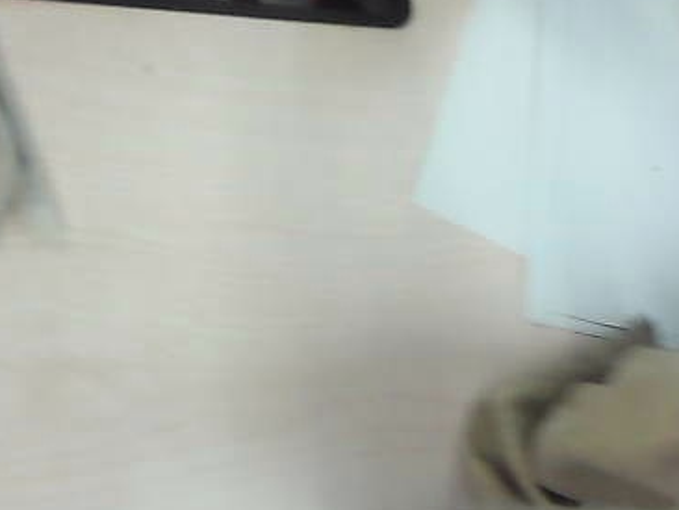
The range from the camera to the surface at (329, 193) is 40.3 centimetres.
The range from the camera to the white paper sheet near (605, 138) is 47.4 centimetres.
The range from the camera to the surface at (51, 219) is 35.3 centimetres.
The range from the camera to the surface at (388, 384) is 39.3 centimetres.
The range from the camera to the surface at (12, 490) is 32.4 centimetres.
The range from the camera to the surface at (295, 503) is 36.4 centimetres.
